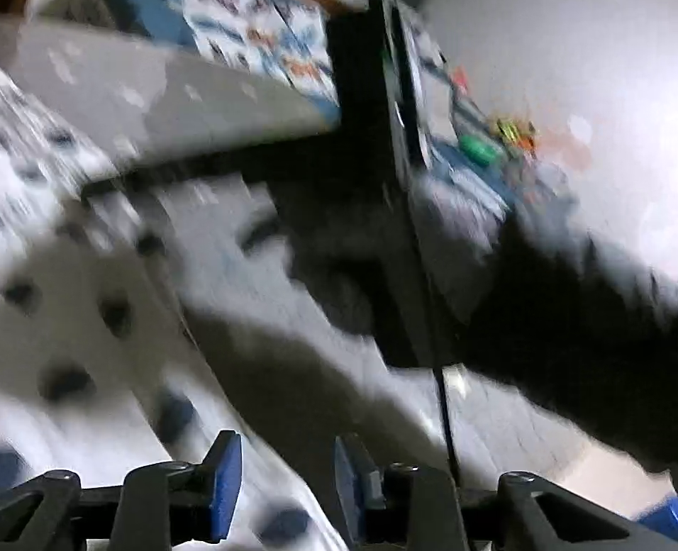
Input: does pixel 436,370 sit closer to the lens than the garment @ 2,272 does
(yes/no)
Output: no
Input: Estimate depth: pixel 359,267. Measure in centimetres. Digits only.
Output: 25.3
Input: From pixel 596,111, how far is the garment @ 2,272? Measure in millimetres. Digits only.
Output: 3287
